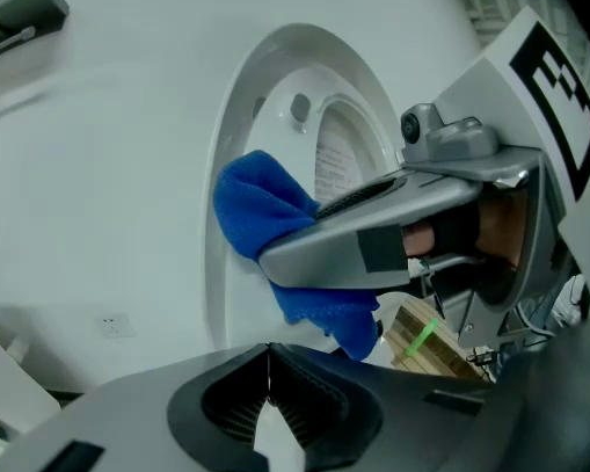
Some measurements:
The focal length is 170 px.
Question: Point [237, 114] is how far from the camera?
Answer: Approximately 0.120 m

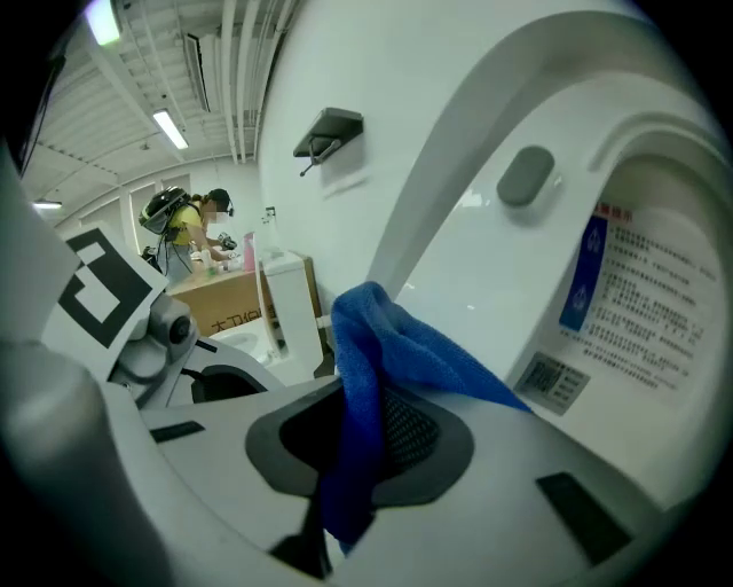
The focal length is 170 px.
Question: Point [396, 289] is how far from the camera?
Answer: Approximately 0.117 m

